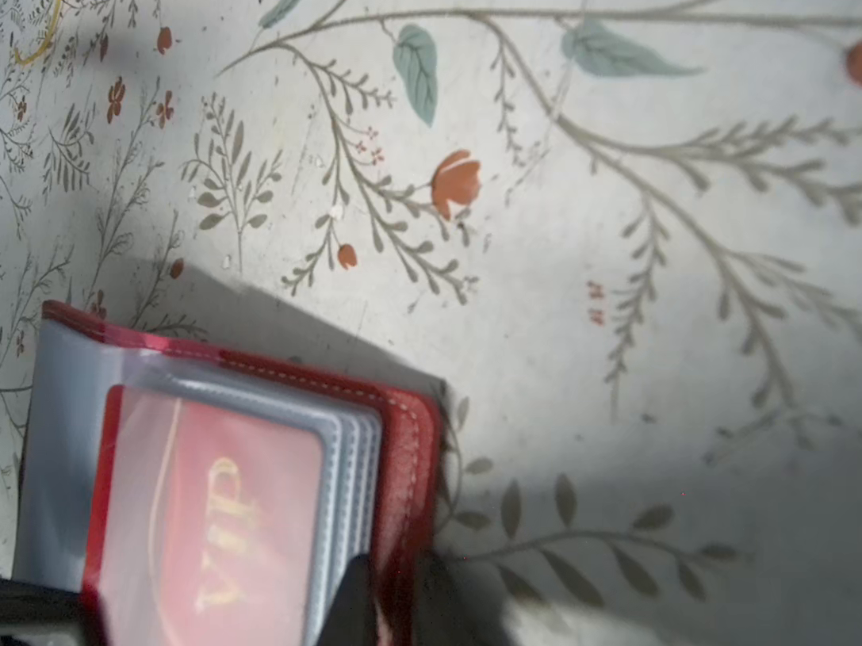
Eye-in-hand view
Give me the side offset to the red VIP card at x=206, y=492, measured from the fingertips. Left 1.5 in.
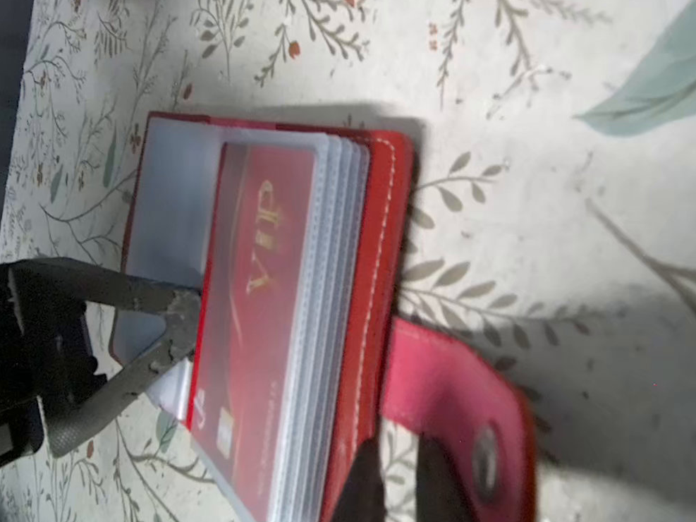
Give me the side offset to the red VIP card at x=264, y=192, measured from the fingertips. Left 1.4 in.
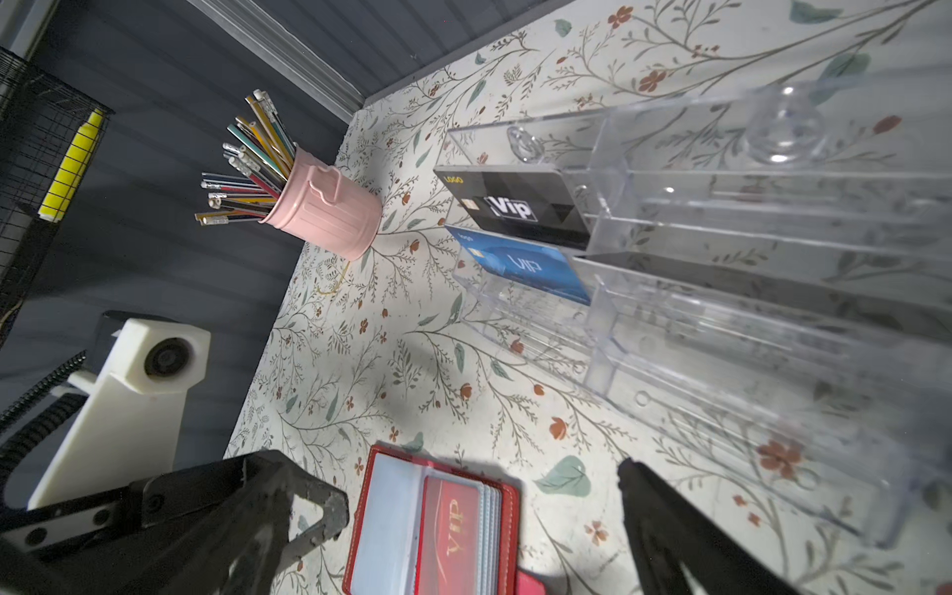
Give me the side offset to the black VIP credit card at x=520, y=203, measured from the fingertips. Right 1.1 in.
